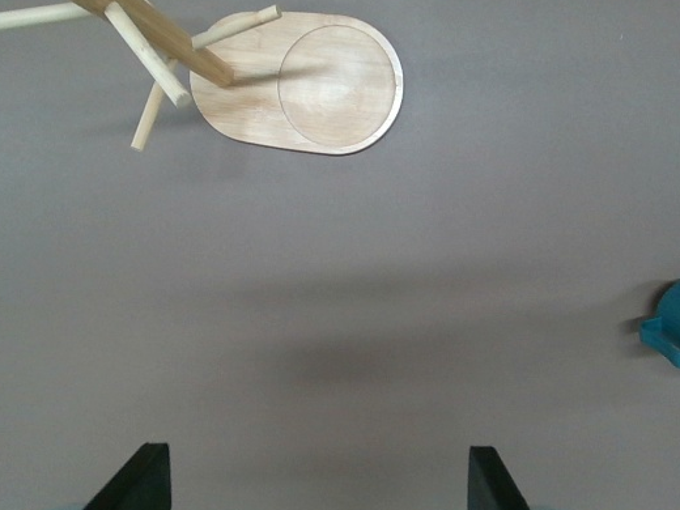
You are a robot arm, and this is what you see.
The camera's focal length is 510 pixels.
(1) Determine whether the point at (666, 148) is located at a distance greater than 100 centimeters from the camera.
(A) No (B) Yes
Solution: A
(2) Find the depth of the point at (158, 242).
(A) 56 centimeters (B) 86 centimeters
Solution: A
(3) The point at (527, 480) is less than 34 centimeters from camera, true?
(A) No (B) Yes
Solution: A
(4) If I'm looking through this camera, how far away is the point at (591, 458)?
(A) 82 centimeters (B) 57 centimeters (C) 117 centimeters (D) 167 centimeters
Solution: B
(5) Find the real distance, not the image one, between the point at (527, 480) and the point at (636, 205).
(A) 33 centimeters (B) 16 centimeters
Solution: A
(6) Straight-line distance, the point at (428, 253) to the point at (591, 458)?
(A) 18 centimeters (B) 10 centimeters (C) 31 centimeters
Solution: C
